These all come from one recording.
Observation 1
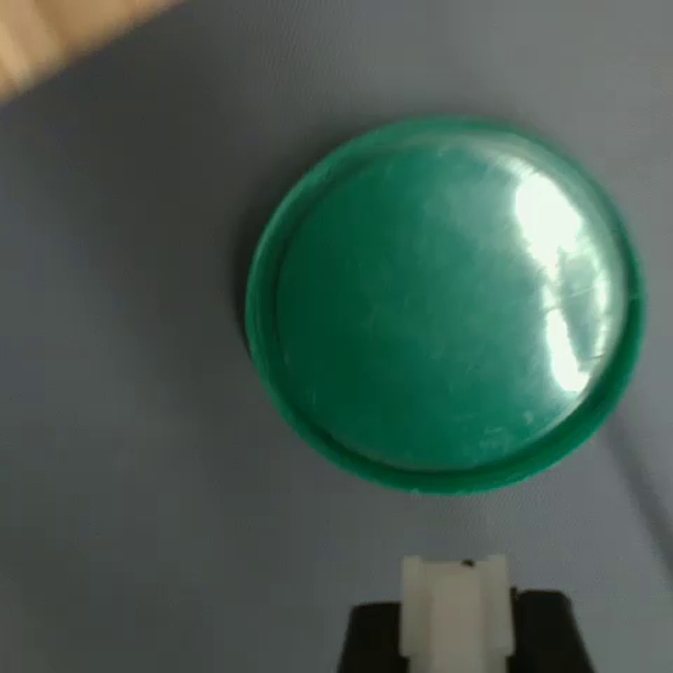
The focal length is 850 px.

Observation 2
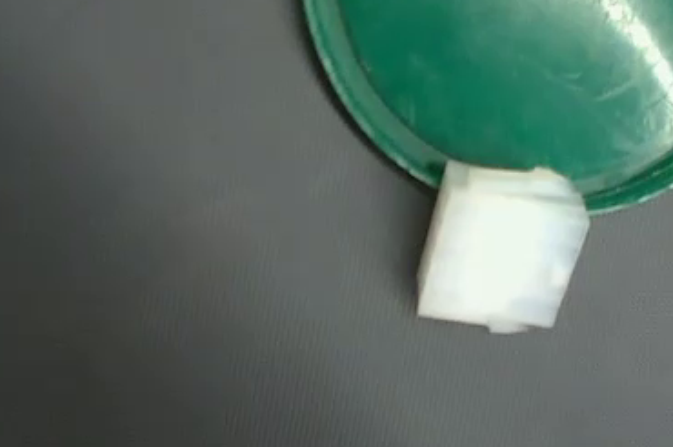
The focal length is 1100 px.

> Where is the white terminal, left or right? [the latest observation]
Right
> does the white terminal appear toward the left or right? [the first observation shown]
Right
